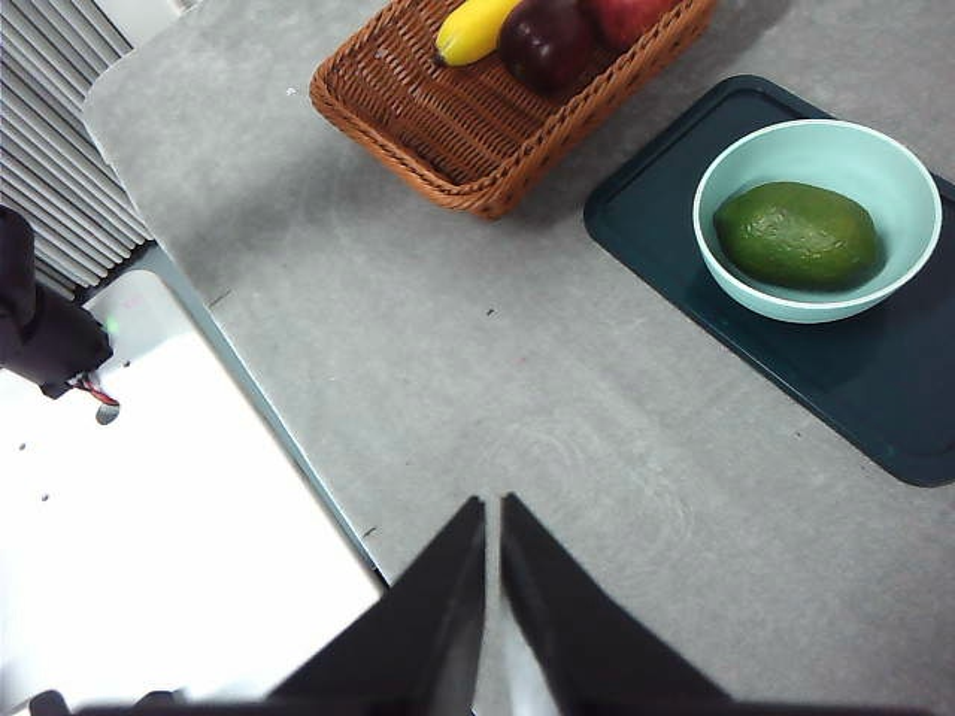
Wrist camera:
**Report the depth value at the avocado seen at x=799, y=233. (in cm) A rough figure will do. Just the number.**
36

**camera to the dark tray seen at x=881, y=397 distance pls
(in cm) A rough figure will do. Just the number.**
36

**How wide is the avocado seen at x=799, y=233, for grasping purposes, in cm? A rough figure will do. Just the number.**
6

